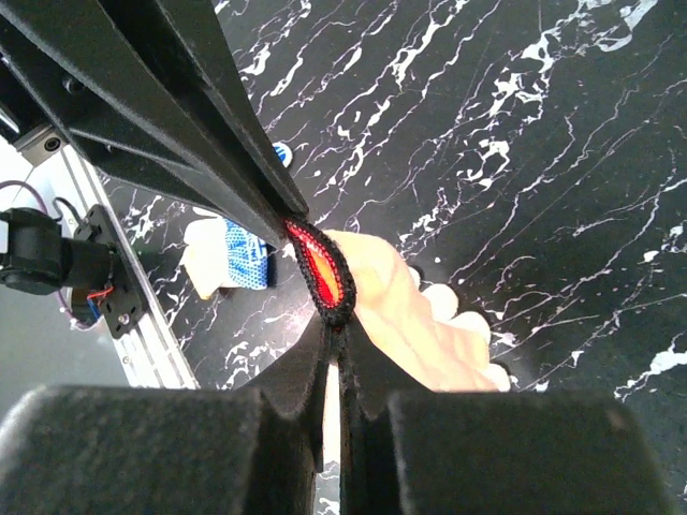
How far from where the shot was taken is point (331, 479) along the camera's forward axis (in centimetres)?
10.9

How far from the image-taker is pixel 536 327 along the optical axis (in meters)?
0.308

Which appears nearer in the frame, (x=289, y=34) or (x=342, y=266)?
(x=342, y=266)

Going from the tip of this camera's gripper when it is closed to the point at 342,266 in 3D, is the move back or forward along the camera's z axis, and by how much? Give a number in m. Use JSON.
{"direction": "back", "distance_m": 0.018}

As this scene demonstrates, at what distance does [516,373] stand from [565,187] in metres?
0.144

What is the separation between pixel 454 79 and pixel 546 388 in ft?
0.868

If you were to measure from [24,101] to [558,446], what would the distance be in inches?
7.01

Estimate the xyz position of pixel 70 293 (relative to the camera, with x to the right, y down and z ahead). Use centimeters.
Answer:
(-39.5, 4.5, 60.1)

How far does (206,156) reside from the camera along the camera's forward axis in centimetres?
12.6

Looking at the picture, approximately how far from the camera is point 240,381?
437mm

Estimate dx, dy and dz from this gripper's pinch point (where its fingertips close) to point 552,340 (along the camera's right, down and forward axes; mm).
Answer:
(152, 37, 153)

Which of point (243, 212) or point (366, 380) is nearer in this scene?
point (366, 380)

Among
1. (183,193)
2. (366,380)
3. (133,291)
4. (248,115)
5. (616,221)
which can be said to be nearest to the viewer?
(366,380)

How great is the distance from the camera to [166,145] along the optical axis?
124mm

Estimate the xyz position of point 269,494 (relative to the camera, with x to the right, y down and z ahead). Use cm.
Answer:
(-0.7, 2.2, 3.9)

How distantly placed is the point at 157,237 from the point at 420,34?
0.389 meters

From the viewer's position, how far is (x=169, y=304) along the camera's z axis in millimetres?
508

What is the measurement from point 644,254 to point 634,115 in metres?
0.101

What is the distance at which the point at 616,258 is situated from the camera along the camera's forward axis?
290 millimetres

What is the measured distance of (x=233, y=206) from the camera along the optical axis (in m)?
0.143

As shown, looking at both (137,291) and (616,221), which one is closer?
(616,221)

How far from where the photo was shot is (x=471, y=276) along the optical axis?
0.337m

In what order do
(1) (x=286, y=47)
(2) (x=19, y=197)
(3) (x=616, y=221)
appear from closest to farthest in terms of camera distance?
(3) (x=616, y=221), (1) (x=286, y=47), (2) (x=19, y=197)

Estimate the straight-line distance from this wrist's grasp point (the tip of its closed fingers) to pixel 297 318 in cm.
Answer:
27.0

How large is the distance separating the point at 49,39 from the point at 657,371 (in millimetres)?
344

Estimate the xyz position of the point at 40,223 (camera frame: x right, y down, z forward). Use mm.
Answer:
(-342, -43, 469)

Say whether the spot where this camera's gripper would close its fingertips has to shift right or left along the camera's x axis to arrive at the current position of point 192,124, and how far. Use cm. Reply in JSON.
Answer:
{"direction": "left", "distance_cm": 4.1}
